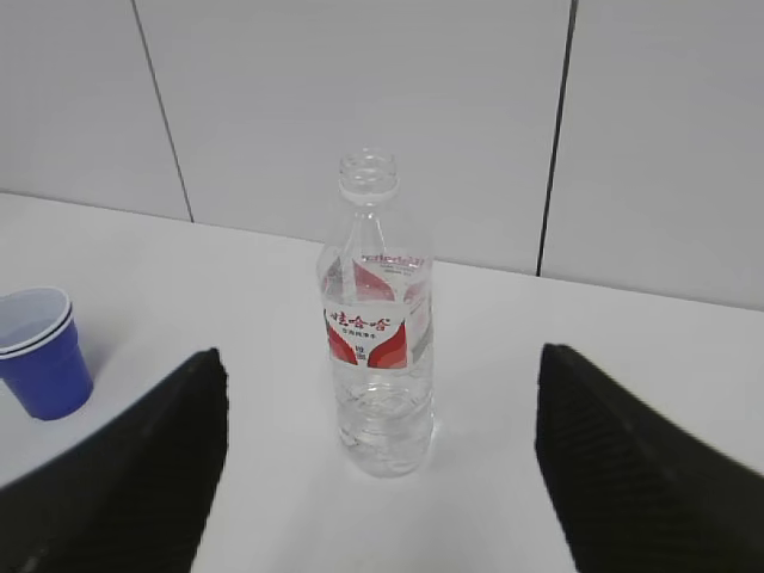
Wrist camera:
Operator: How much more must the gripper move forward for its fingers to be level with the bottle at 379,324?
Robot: Approx. 17.4 centimetres.
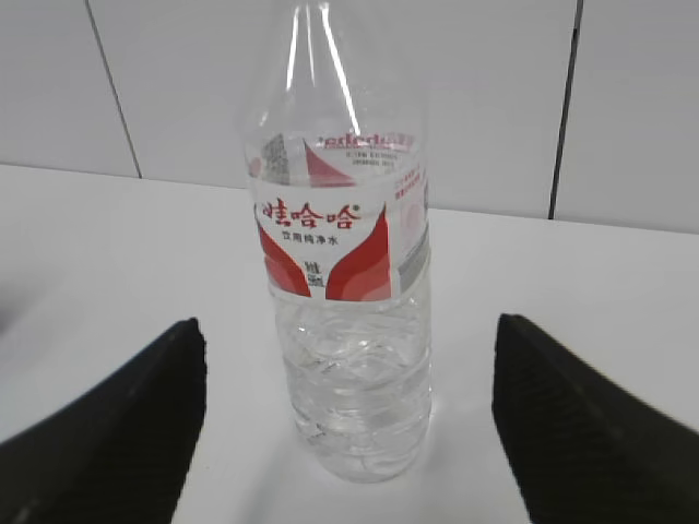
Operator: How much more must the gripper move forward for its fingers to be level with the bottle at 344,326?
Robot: Approx. 6.3 centimetres.
